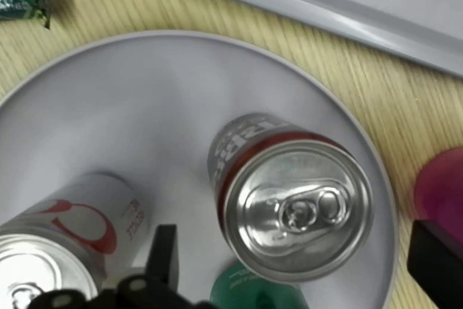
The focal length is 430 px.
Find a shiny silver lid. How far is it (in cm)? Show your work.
Pixel: (299, 194)
Endpoints: (225, 216), (371, 205)
Size in pixels = √((371 − 225)² + (216 − 205)²) = 146 px
True size ≈ 5.6 cm
Depth = focal length × true size ÷ size in pixels = 430 × 5.6 ÷ 146 = 16.5 cm
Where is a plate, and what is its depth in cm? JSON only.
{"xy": [121, 110], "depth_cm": 24.5}
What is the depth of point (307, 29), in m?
0.24
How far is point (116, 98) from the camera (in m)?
0.24
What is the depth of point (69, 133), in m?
0.25
